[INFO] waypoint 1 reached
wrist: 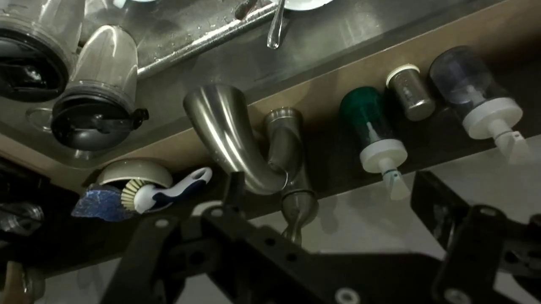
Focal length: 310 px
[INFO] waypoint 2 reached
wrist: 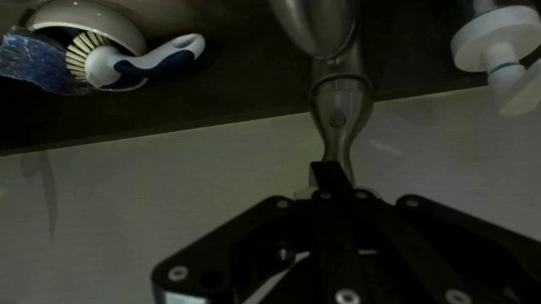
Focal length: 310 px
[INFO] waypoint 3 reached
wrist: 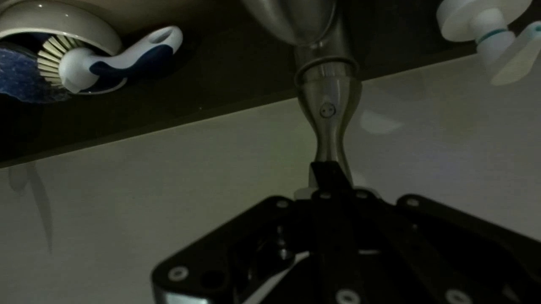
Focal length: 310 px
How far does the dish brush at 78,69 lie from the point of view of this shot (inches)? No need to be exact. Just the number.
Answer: 14
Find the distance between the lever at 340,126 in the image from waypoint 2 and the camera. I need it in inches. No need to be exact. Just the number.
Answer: 9
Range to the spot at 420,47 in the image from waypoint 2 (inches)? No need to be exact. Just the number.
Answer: 13
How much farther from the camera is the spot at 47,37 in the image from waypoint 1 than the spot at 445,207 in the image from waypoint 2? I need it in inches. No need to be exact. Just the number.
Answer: 9
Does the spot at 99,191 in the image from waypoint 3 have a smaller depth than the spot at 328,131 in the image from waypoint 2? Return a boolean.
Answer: false
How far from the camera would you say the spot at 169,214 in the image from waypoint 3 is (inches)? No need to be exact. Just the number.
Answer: 15
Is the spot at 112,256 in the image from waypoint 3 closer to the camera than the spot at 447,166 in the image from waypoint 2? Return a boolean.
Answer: false
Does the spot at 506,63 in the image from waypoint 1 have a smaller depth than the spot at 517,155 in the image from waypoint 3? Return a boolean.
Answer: false
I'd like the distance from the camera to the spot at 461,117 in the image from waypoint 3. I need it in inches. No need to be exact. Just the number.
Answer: 12
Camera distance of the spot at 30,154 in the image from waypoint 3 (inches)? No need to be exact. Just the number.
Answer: 18
